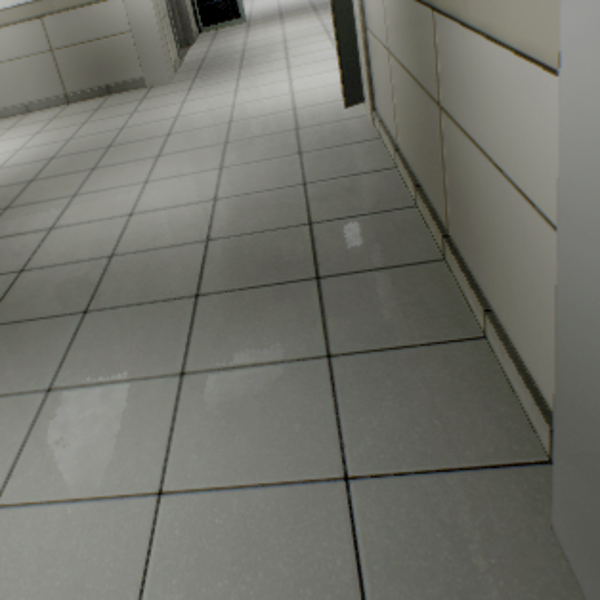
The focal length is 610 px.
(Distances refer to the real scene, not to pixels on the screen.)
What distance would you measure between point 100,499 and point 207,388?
493 millimetres

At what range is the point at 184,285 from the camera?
2.61 m

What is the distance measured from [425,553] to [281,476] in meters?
0.40

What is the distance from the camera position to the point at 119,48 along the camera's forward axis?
6172 millimetres

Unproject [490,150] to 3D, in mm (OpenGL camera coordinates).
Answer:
(484, 404, -1688)

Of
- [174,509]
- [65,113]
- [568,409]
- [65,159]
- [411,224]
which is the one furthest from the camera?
[65,113]

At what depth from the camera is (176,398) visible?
201 cm

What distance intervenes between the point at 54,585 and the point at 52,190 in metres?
3.11

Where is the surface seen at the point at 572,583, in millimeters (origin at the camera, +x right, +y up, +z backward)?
(521, -552, -1404)

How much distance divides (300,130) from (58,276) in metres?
2.02

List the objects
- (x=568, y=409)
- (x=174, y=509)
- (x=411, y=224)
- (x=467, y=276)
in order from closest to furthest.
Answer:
(x=568, y=409), (x=174, y=509), (x=467, y=276), (x=411, y=224)

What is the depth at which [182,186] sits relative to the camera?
363 cm

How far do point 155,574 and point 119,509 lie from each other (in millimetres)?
236

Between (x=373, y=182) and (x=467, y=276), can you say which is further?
(x=373, y=182)

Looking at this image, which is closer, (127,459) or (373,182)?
(127,459)

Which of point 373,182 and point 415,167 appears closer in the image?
point 415,167

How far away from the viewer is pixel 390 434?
178cm

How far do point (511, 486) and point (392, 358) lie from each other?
0.54 meters

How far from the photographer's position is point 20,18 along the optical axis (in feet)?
19.2

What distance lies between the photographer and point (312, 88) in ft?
16.4

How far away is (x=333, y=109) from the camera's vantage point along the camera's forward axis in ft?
14.5

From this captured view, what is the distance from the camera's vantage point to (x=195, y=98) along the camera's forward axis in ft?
18.1

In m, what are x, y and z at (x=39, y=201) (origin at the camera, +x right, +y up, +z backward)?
(-1.76, 0.66, -3.84)
